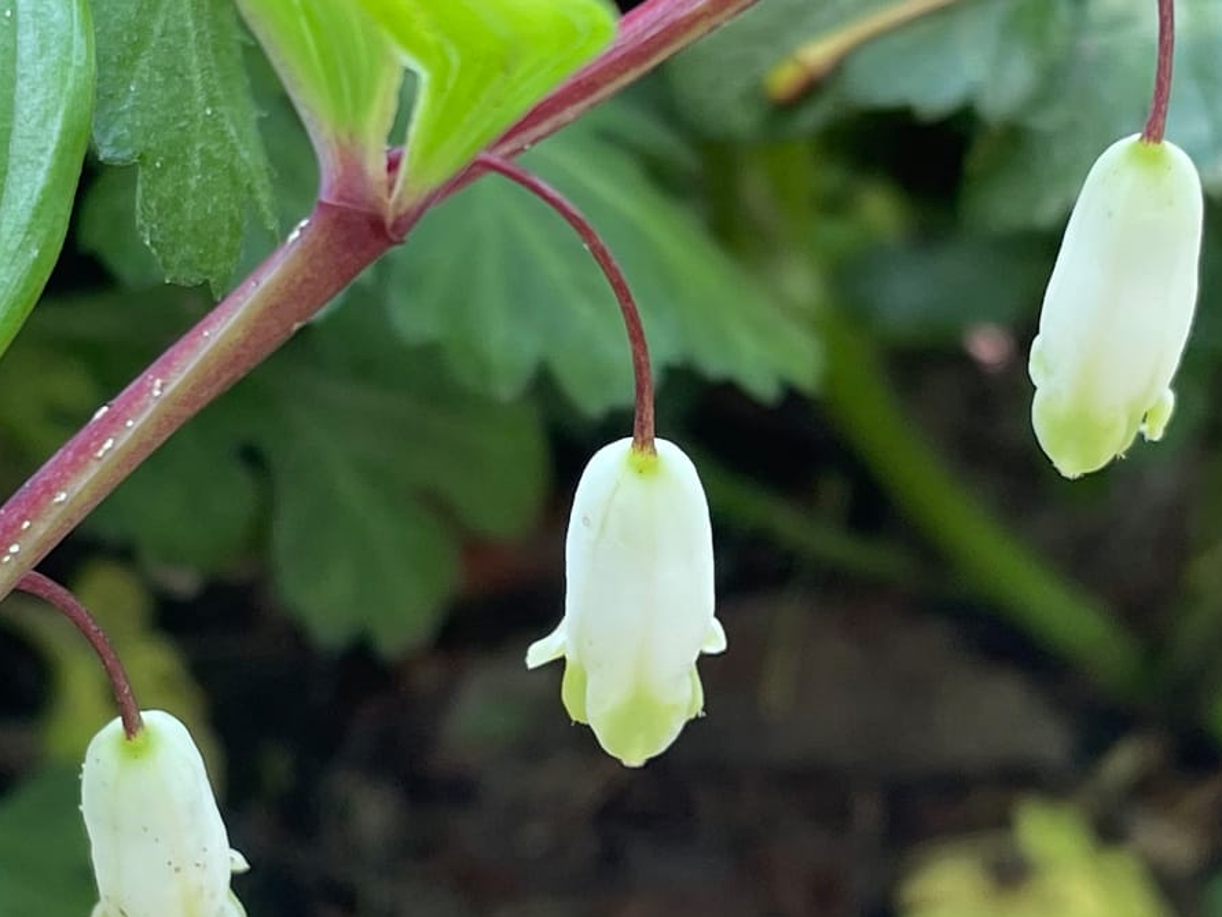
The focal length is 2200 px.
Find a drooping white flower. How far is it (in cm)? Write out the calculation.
Pixel: (1116, 304)
Edges: (1072, 476), (1156, 142)
Apparent size = √((1156 - 1072)² + (476 - 142)²) = 344 px
Real size ≈ 1.9 cm
Depth = focal length · real size / apparent size = 2200 · 1.9 / 344 = 12.2 cm
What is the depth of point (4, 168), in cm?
12.1
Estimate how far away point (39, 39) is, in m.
0.12
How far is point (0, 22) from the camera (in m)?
0.12
